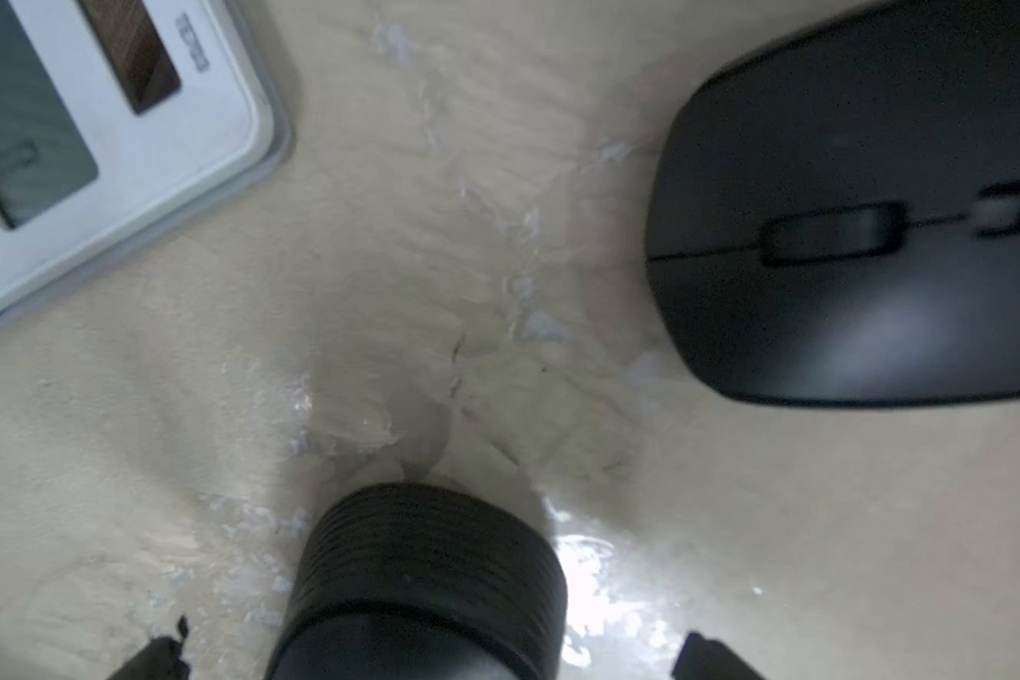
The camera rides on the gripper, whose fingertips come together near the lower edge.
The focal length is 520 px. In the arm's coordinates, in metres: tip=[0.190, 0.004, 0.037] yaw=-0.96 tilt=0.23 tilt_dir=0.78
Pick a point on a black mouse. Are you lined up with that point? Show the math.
Black mouse: at (407, 668)
Going straight down, the gripper lands at: (446, 665)
Error right in the picture ~ -0.007 m
Error up in the picture ~ 0.002 m
Picture right, in the arm's axes = (cos(yaw), sin(yaw)) = (cos(-0.96), sin(-0.96)) = (0.574, -0.819)
Picture up, in the arm's axes = (-sin(yaw), cos(yaw)) = (0.819, 0.574)
Move = error right * picture right + error up * picture up = -0.007 * (0.574, -0.819) + 0.002 * (0.819, 0.574) = (-0.002, 0.007) m
Goal = tip + move = (0.190, 0.004) + (-0.002, 0.007) = (0.188, 0.011) m
Distance to move = sqrt((-0.002)**2 + 0.007**2) = 0.007 m
Lined up (within 0.02 m)? 0.007 < 0.02, so yes
